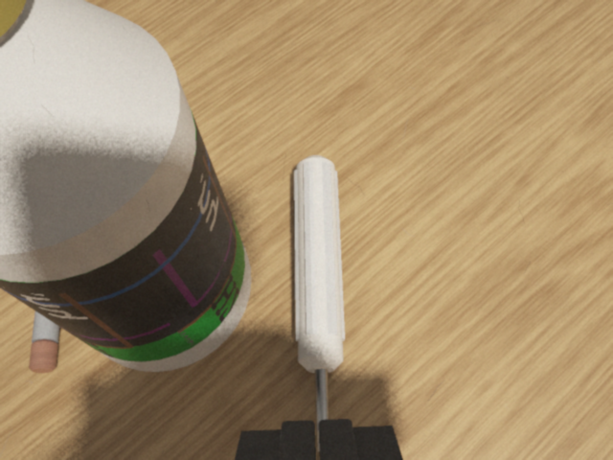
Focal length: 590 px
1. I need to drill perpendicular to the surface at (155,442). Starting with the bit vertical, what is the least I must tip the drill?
0°.
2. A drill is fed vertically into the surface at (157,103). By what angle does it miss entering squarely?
57°.
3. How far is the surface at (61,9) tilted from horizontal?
57°.
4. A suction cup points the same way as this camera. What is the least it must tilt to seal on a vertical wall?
64°.
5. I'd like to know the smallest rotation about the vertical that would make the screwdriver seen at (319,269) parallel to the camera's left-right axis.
89°.
